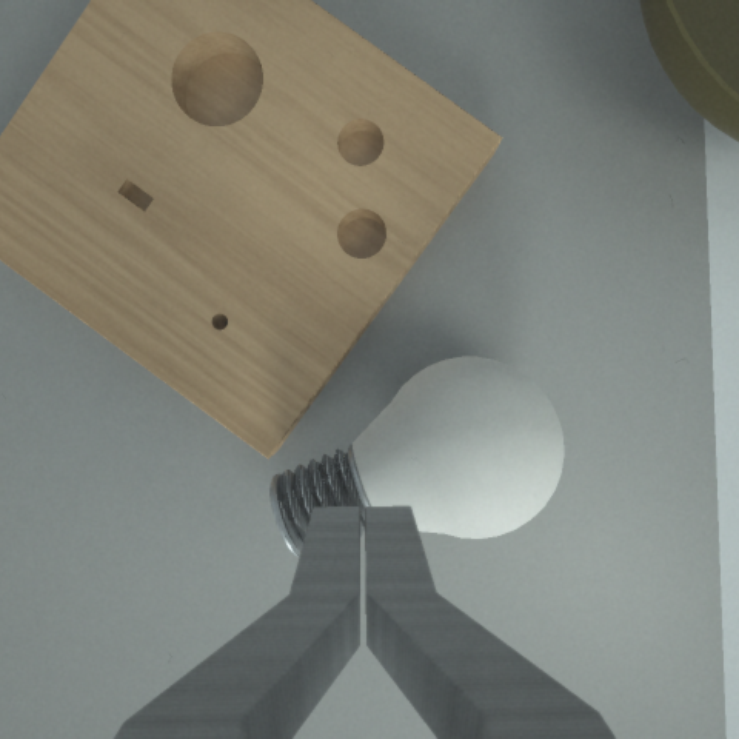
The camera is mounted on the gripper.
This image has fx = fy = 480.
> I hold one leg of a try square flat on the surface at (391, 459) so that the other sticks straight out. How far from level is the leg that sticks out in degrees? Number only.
55
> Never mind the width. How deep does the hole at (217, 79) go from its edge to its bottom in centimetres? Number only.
1.1
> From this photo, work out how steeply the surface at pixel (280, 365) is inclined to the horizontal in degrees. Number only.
0
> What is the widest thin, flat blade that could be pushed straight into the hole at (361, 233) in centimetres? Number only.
1.6
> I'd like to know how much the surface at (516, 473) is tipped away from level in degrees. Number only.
17
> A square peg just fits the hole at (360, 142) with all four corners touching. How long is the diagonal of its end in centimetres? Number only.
1.5
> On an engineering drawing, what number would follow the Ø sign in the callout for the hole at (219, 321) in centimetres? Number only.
0.5
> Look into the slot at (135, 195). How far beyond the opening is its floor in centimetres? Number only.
0.6
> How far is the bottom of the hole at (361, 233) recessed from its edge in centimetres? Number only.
1.0
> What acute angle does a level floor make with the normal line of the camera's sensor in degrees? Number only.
87
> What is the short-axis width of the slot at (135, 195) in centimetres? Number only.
0.5
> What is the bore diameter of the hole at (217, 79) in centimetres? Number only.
2.9
